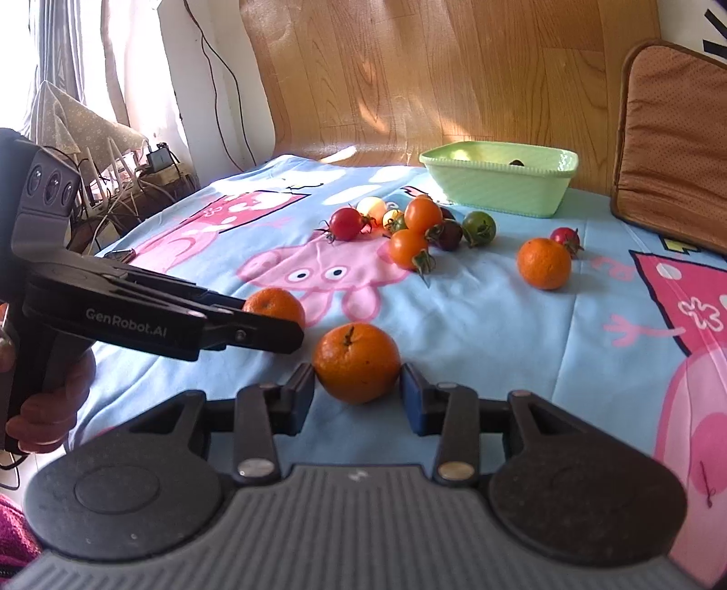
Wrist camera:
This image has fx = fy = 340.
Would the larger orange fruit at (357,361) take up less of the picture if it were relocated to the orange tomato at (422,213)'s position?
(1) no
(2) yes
2
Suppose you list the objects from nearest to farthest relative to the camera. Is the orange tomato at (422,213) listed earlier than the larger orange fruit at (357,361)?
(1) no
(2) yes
1
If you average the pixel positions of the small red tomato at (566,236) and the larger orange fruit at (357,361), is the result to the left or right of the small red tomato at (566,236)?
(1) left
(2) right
1
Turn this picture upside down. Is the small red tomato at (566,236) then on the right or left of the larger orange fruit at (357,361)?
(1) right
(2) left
2
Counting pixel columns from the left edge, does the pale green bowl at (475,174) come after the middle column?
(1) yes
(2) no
1
